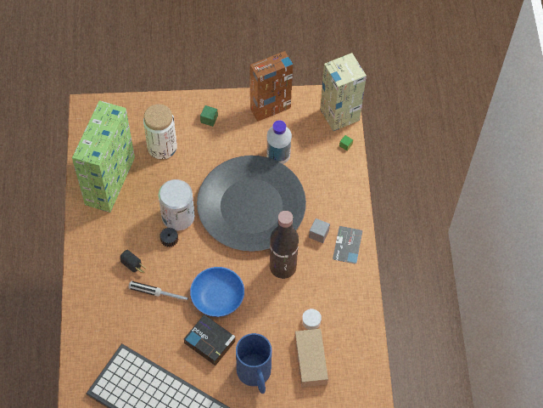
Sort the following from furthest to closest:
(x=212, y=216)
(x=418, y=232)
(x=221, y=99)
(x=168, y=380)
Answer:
1. (x=418, y=232)
2. (x=221, y=99)
3. (x=212, y=216)
4. (x=168, y=380)

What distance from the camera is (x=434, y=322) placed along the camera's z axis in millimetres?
3337

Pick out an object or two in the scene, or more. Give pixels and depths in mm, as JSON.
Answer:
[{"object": "bowl", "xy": [217, 291], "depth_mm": 2457}, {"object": "cylinder", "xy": [311, 319], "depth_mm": 2411}]

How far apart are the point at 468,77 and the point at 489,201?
0.945 m

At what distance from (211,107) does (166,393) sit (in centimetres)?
70.0

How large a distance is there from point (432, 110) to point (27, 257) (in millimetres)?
1378

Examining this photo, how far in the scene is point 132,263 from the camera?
2.453m

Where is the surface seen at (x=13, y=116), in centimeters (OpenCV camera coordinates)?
(-83.6, -28.2, 366.4)

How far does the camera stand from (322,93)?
8.614 ft

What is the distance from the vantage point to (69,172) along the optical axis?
2.602 metres

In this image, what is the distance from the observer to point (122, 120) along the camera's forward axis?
8.007 ft

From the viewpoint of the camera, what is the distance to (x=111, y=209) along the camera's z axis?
255.3cm

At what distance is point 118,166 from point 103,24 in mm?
1459

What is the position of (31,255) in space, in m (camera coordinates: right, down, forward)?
(-0.728, 0.156, 3.425)

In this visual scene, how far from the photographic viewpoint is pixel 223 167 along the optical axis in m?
2.591

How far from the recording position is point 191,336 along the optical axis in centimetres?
238.1

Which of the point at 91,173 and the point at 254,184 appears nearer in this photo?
the point at 91,173

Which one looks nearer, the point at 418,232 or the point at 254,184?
the point at 254,184
